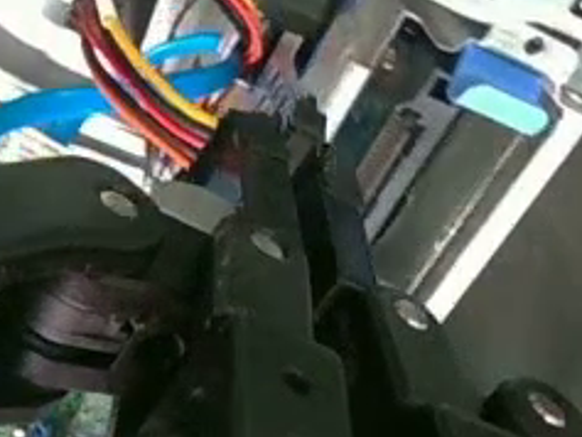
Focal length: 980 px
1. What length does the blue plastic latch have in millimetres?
17 mm
